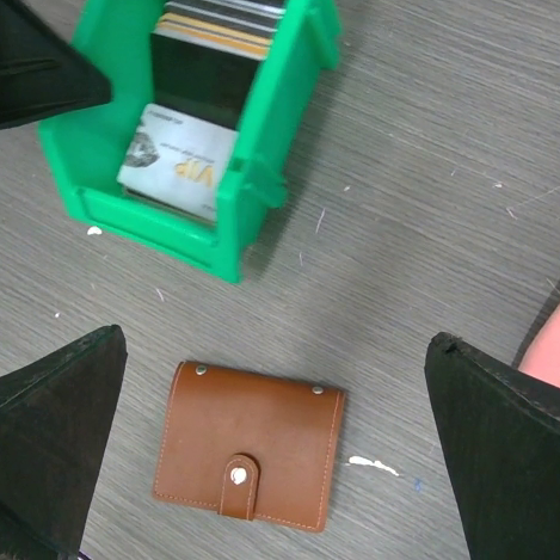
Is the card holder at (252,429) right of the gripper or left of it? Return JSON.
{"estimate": "left"}

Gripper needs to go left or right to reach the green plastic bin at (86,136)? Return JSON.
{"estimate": "left"}

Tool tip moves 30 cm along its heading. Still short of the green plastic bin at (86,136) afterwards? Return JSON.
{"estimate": false}

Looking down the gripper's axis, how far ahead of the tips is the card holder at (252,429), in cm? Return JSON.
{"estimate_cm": 4.5}

